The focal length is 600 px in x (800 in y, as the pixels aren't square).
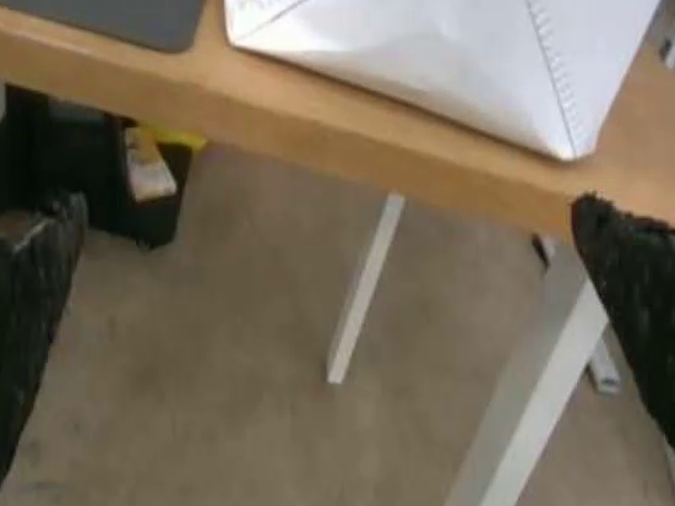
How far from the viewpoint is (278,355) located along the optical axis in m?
1.289

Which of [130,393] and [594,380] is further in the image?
[594,380]

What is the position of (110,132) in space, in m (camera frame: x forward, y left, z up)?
(1.265, 0.502, 0.199)

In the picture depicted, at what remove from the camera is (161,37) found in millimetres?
298

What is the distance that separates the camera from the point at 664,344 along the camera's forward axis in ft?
0.348

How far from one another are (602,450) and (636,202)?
1268mm

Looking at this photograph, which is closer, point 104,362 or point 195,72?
point 195,72

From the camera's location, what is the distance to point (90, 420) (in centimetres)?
106.6

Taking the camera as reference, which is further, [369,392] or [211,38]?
[369,392]

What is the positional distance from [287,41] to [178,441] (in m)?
0.912

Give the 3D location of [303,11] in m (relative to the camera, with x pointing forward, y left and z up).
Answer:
(0.297, 0.018, 0.092)

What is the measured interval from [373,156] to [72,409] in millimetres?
956

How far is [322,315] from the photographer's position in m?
1.399

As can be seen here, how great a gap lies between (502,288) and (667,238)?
162.7cm

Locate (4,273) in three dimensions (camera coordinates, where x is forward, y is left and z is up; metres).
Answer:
(0.091, 0.054, -0.003)

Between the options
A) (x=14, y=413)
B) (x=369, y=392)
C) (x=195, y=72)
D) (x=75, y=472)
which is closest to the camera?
(x=14, y=413)

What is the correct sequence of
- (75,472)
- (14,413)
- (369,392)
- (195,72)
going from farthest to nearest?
(369,392) > (75,472) > (195,72) > (14,413)

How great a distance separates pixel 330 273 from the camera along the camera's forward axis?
58.73 inches

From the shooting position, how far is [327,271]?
149.5 centimetres

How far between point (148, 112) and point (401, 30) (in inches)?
5.05

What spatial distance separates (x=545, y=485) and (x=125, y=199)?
104.1cm

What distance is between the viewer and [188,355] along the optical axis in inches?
47.72

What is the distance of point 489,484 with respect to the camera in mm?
566
